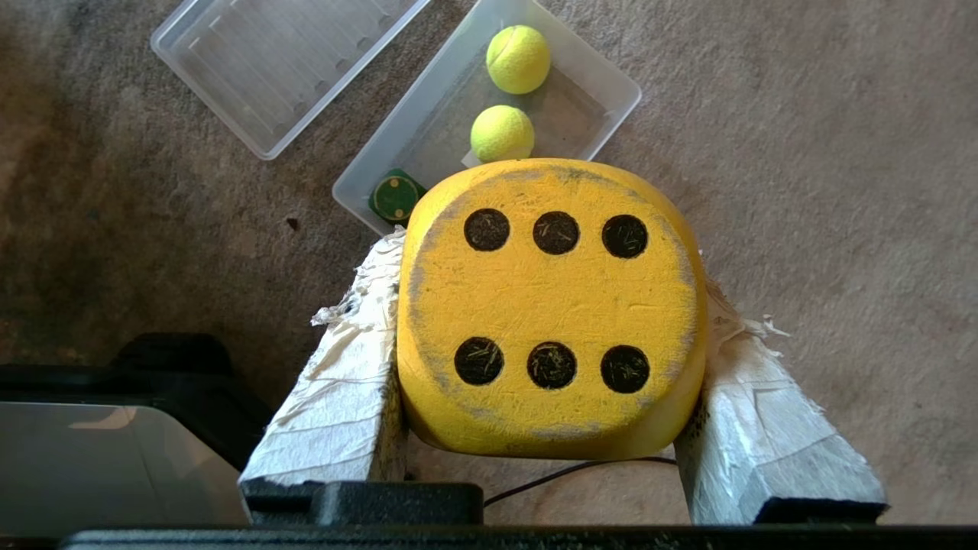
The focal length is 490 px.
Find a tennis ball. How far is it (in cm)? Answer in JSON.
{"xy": [517, 56], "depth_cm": 47.9}
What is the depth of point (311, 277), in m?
0.564
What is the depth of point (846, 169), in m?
0.550
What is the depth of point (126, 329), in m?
0.574
